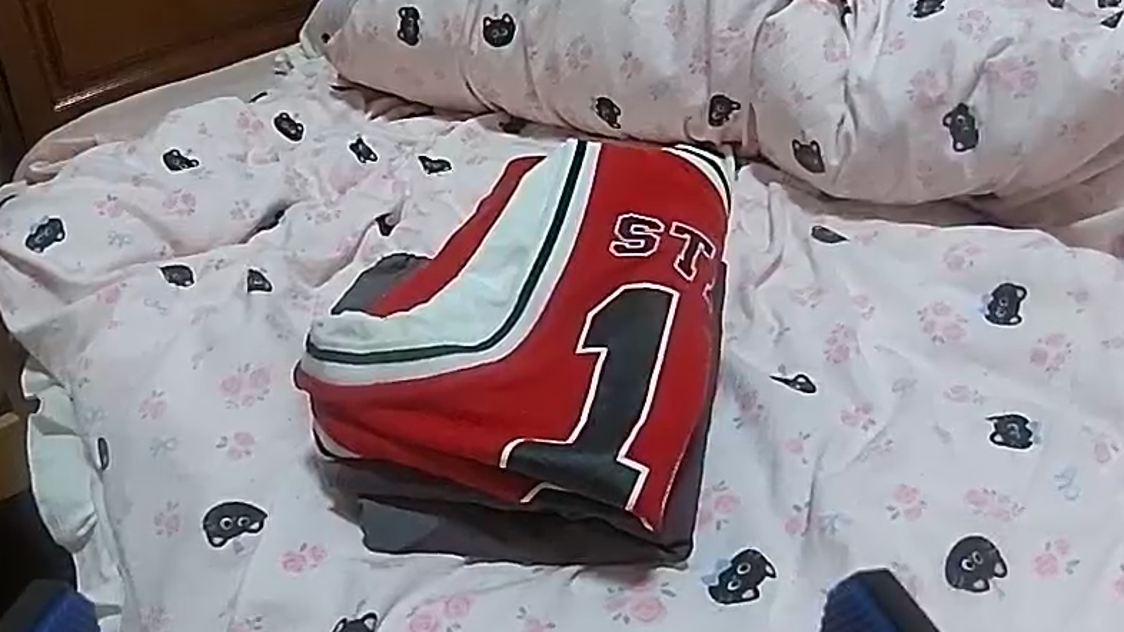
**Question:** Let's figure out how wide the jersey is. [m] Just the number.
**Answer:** 0.189

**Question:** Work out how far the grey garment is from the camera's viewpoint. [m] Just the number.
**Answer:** 0.378

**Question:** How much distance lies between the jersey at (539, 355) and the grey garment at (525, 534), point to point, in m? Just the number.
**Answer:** 0.081

